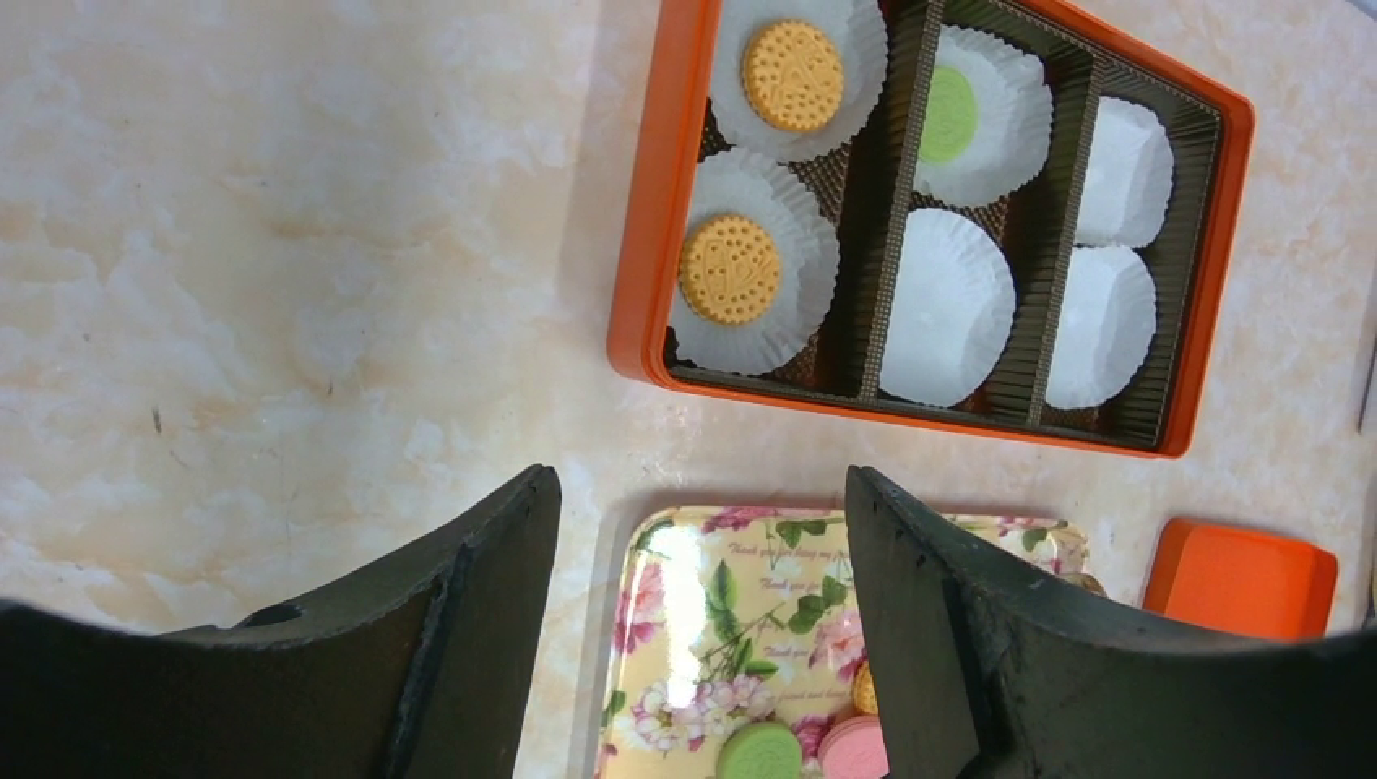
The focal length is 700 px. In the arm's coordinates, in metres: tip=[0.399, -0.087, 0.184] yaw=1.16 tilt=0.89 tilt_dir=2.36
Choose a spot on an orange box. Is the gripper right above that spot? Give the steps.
Orange box: pixel (642, 244)
Going straight down, the gripper lands at: (542, 413)
Error right in the image ≈ 0.033 m
Error up in the image ≈ 0.069 m
Image right, in the arm's axes = (cos(yaw), sin(yaw)) = (cos(1.16), sin(1.16)) = (0.399, 0.917)
Image up, in the arm's axes = (-sin(yaw), cos(yaw)) = (-0.917, 0.399)
Move = error right · image right + error up · image up = 0.033 · (0.399, 0.917) + 0.069 · (-0.917, 0.399) = (-0.050, 0.058) m
Target = tip + move = (0.399, -0.087) + (-0.050, 0.058) = (0.349, -0.029) m
Length of the move = √((-0.050)² + 0.058²) = 0.077 m
Lined up (within 0.02 m)? 0.077 ≥ 0.02, so no
